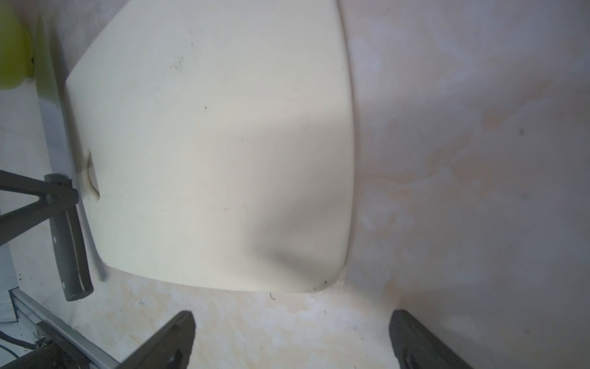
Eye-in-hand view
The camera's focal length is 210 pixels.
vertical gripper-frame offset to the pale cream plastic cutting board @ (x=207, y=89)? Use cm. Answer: 8.3 centimeters up
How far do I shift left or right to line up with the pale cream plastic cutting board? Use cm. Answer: 5.0 centimeters left
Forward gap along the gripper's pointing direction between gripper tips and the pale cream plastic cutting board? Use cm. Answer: 6.8 centimeters
